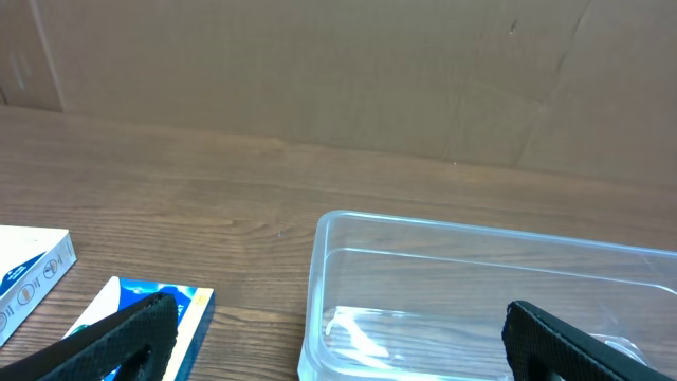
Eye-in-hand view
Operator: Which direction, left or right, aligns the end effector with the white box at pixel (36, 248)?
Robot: Left.
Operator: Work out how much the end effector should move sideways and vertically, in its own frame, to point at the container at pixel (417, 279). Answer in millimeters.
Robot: 68 millimeters right and 128 millimeters down.
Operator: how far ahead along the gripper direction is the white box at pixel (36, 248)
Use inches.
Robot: 6.0 inches.
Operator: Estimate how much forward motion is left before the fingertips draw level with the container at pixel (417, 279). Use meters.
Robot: 0.163 meters.
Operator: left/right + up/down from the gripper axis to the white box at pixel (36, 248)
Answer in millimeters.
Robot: 241 millimeters left and 88 millimeters down.
